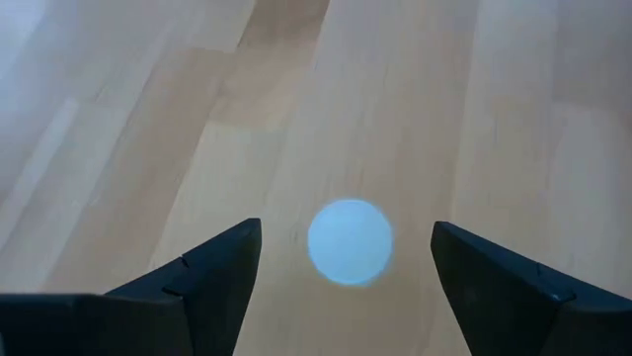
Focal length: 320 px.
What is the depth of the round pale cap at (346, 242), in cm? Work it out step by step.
Real span ≈ 2.6 cm
Edge pixels: (307, 242), (393, 242)
Span in the image = 393 - 307 = 86 px
Depth = focal length · real span / span in the image = 320 · 2.6 / 86 = 9.7 cm
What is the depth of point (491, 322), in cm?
7.5
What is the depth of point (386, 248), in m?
0.096
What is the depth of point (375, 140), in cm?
17.5
